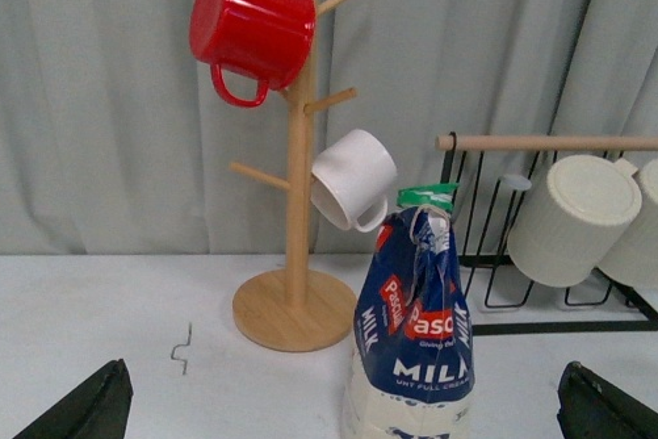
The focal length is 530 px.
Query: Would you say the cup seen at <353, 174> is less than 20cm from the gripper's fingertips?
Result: No.
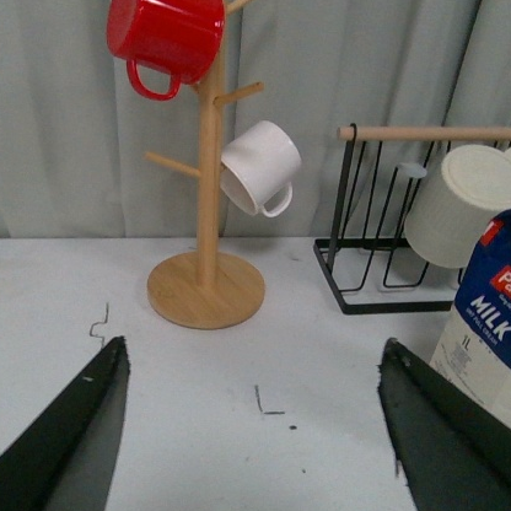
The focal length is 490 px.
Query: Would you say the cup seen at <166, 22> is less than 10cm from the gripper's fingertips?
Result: No.
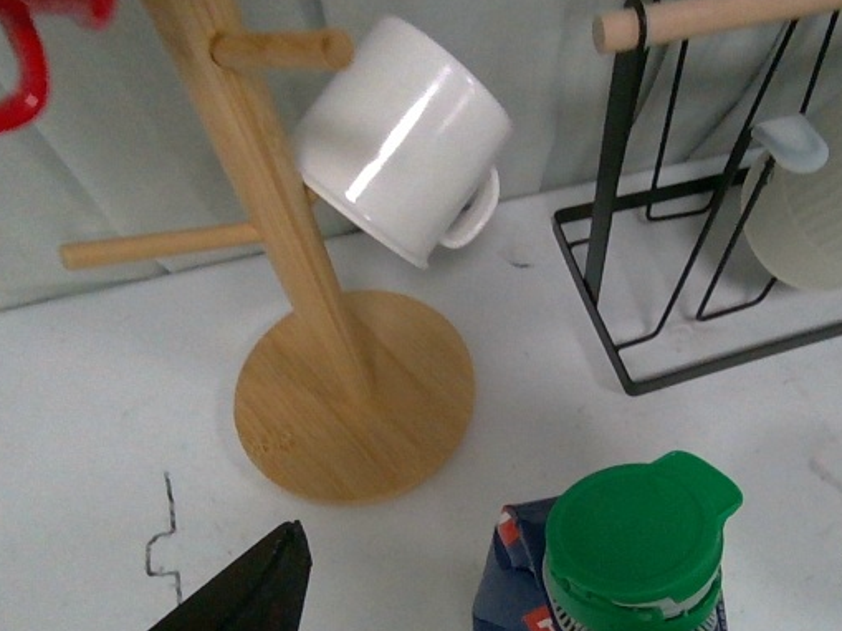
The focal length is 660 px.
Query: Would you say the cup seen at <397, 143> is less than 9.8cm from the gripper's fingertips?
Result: No.
